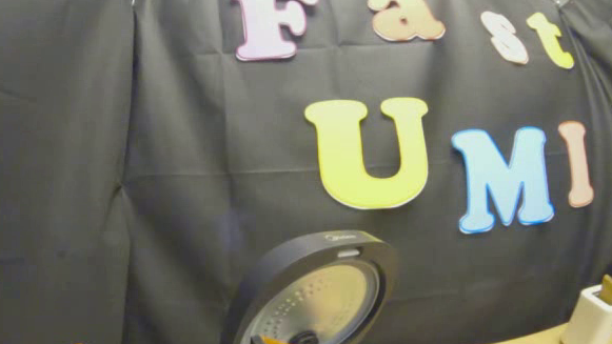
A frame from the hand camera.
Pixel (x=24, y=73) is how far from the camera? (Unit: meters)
The depth is 0.571 meters.

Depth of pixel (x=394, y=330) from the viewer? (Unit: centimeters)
83.0 centimeters or so.

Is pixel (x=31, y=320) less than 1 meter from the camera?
Yes.

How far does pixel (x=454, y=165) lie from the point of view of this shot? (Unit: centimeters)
Its depth is about 92.1 centimeters.

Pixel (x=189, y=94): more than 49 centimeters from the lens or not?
Yes.

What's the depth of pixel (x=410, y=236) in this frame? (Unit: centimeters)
Looks like 88.1 centimeters.

